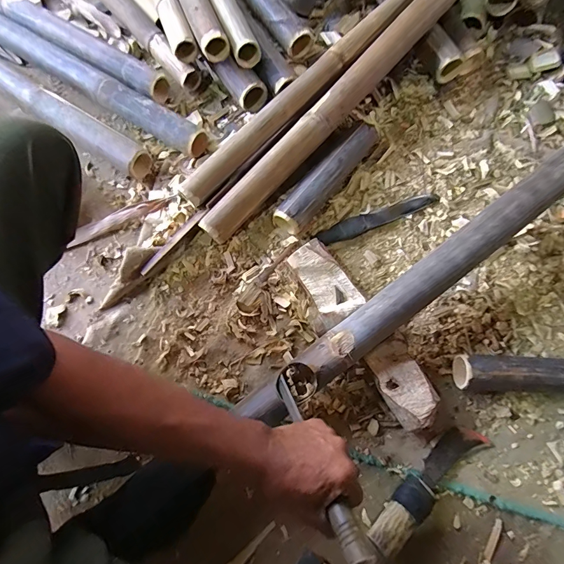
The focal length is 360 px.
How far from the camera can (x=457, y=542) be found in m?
0.53

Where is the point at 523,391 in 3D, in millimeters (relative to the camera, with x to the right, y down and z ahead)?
(391, 177, 583)

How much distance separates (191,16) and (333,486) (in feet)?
2.52

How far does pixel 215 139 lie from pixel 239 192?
6.27 inches

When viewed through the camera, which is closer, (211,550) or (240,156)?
(211,550)

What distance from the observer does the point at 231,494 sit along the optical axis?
1.727 feet

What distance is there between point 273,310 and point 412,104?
50.4cm

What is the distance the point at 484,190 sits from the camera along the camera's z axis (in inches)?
26.77

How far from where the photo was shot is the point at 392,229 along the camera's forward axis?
0.67 m

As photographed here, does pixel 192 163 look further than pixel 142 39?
No

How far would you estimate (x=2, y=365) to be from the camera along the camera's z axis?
218 millimetres

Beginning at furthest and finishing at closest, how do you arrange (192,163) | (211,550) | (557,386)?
(192,163) → (557,386) → (211,550)

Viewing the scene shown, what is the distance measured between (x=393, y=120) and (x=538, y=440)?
618 mm

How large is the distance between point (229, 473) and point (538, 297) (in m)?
0.60

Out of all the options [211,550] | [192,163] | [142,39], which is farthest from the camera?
[142,39]

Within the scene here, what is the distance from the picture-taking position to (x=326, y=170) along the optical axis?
629 mm

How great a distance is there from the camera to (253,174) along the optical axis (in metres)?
0.61

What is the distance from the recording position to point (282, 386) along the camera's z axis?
50.1cm

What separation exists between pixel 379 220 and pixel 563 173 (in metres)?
0.28

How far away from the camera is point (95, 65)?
0.67 meters

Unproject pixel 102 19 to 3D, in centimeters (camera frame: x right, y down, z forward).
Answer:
(-36.5, -53.4, 73.3)

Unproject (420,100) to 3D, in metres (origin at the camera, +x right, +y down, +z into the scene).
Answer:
(0.276, -0.361, 0.729)

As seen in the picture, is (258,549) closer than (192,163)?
Yes
